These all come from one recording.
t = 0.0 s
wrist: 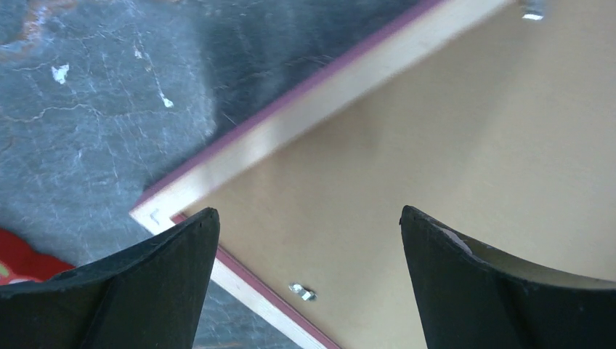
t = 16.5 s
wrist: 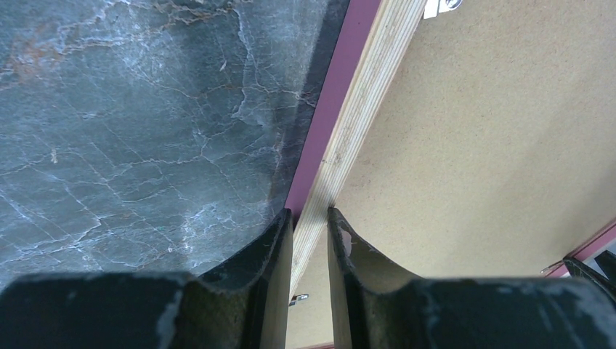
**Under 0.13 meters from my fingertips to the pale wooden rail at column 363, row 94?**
yes

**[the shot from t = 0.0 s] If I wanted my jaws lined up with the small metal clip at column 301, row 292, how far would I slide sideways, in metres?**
0.007 meters to the left

